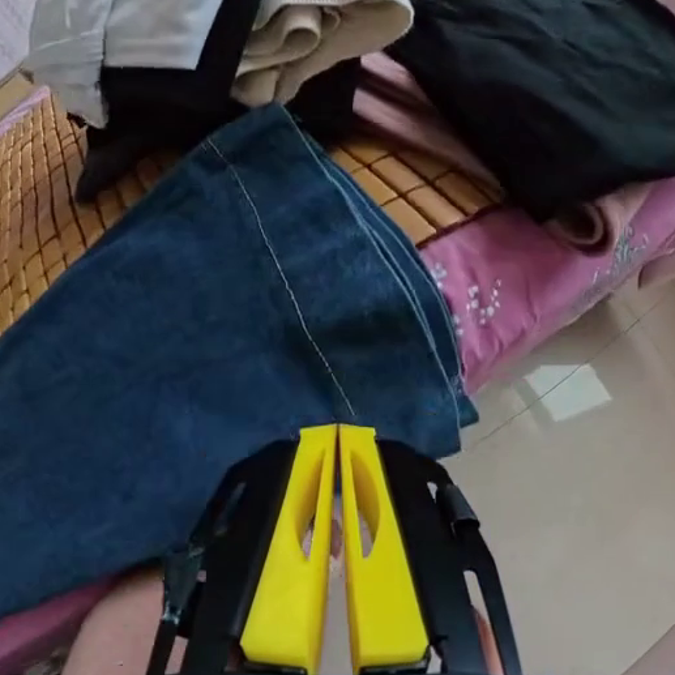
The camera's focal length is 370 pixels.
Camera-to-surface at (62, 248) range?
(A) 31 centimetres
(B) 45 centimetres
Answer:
(A)
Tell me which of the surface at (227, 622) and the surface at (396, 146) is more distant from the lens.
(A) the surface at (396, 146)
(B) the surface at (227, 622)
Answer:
(A)
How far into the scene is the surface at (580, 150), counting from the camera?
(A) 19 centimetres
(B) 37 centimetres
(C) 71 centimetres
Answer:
(A)
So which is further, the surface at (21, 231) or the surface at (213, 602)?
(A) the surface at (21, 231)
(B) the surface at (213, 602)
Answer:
(A)
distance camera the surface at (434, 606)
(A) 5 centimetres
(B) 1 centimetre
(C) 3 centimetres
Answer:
(A)
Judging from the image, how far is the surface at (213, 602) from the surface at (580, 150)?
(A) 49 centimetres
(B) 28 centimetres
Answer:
(B)
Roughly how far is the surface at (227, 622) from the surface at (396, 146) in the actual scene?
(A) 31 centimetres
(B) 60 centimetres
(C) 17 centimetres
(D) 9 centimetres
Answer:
(A)
